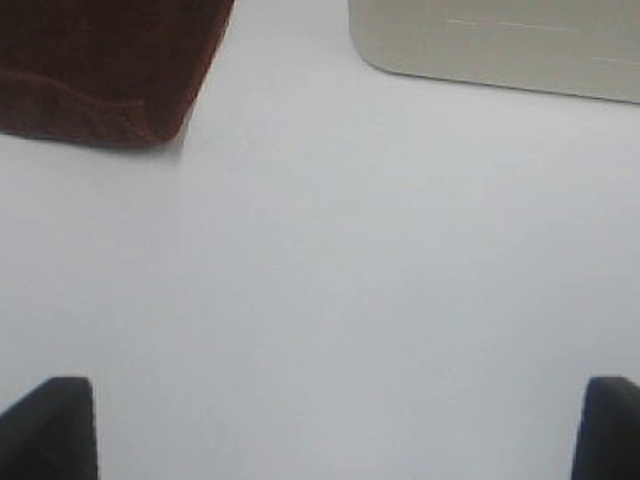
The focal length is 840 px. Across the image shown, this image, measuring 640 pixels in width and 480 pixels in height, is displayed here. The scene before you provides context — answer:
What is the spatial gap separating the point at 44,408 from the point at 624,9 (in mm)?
323

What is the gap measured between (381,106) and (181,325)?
0.151 m

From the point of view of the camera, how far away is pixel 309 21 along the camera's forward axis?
45.6 cm

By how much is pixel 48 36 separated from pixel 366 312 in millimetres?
233

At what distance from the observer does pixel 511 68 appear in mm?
408

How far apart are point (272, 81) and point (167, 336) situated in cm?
14.9

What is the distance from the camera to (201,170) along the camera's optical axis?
405 mm

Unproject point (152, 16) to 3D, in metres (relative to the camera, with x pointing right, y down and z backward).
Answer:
(-0.091, -0.122, -0.458)

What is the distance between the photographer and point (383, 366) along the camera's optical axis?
35.2cm

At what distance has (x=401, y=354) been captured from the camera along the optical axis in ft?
1.163

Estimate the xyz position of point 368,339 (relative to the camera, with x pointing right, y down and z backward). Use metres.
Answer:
(0.020, 0.042, -0.358)

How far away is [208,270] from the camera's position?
37.6cm

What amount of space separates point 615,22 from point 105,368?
264mm

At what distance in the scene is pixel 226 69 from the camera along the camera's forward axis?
17.27 inches

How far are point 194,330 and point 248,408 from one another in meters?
0.042

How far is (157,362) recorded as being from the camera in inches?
13.96

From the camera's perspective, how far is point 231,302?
368mm

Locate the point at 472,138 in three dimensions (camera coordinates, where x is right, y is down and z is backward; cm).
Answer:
(7.5, -5.0, -41.2)
